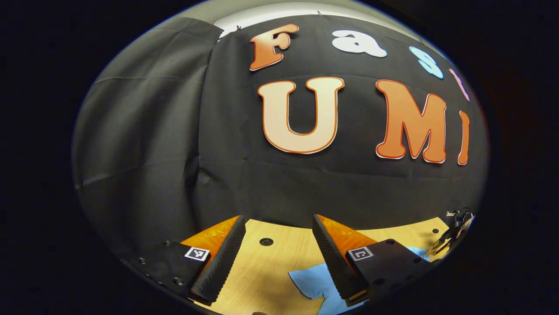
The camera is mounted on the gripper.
Operator: Estimate how far the spot at pixel (171, 229) lies from the spot at pixel (383, 143) in the physical scene. Answer in cm. Reply in plain English.
Robot: ~92.5 cm
Operator: How much further from the lens than the spot at pixel (384, 114) is the spot at pixel (171, 229)? Answer in cm. Reply in plain English.
Robot: My estimate is 6.1 cm.
Operator: Estimate how far from the lens the spot at pixel (383, 143) is. Answer in cm. Reply in plain English.
Robot: Maybe 37.4 cm.
Operator: I want the one farther from the camera, the spot at pixel (226, 165) or the spot at pixel (379, 159). Reply in plain English.
Robot: Looks like the spot at pixel (226, 165).
